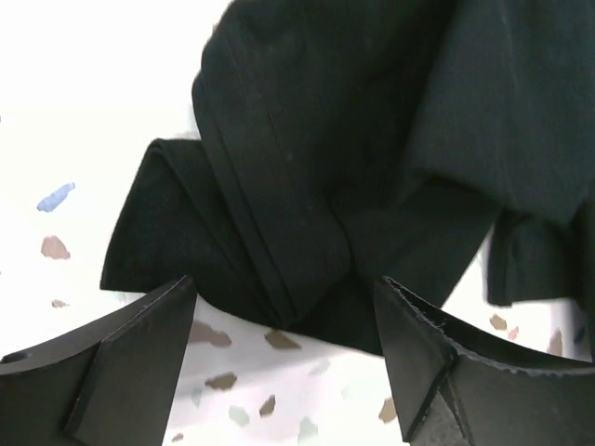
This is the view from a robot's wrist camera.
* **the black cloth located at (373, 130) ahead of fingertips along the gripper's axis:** 52 millimetres
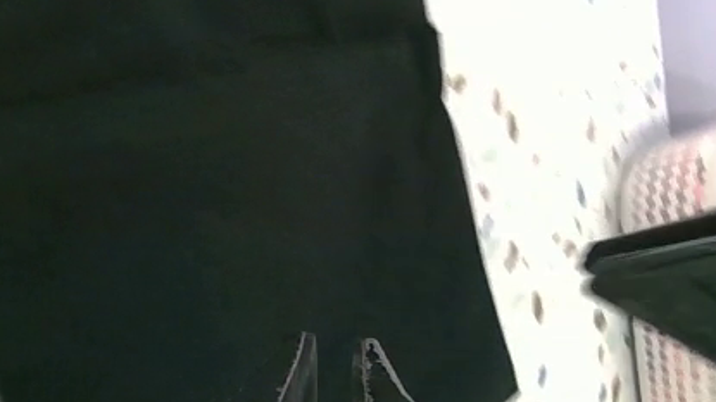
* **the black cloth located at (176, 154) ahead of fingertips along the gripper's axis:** 99 millimetres
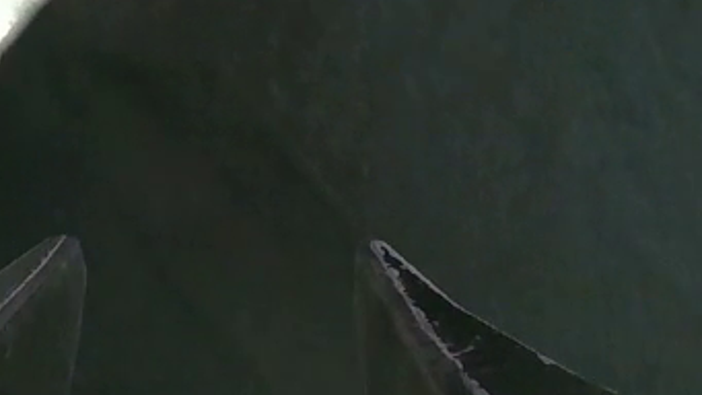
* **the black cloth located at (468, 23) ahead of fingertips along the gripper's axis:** 128 millimetres
